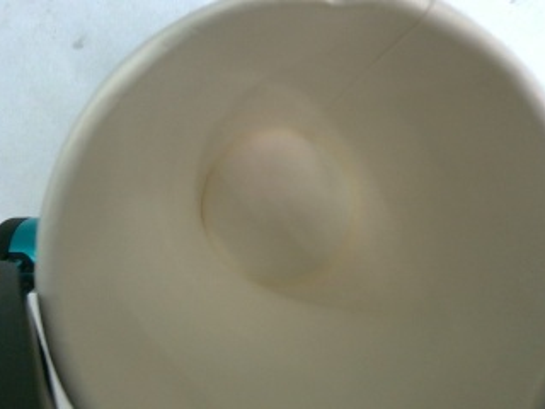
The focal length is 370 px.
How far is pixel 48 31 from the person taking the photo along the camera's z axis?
13.0cm

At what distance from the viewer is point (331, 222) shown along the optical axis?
0.14 m

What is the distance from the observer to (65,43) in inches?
5.15

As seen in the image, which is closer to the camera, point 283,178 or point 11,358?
point 11,358

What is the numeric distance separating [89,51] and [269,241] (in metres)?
0.09

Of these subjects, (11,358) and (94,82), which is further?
(94,82)

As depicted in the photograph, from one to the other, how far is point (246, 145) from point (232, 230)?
31 mm

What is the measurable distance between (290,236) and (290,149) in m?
0.03

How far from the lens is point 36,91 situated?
0.437 feet

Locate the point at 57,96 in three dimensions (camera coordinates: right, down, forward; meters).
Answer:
(-0.079, -0.040, 0.134)

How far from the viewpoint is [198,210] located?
0.12 m

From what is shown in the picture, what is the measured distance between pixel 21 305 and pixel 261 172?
84mm

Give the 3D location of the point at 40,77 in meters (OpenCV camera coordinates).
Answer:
(-0.085, -0.046, 0.132)

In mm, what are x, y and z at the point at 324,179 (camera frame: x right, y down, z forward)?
(18, -9, 128)

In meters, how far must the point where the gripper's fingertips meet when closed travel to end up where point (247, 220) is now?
0.03

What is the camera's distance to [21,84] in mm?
133

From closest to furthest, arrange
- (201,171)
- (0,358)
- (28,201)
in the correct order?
(0,358)
(201,171)
(28,201)

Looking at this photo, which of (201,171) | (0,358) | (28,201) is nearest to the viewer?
(0,358)

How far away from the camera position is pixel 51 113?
13.5 centimetres

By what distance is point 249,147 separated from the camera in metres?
0.12

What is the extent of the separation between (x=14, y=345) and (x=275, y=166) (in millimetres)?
91

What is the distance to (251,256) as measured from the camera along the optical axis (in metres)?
0.13

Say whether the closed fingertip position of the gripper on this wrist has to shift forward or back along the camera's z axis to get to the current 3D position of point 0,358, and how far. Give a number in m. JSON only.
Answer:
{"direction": "back", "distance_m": 0.065}

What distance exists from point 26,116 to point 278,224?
101 mm

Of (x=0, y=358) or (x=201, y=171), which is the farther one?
(x=201, y=171)

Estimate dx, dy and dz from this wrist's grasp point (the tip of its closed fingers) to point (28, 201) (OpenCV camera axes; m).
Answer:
(-0.101, -0.007, 0.027)
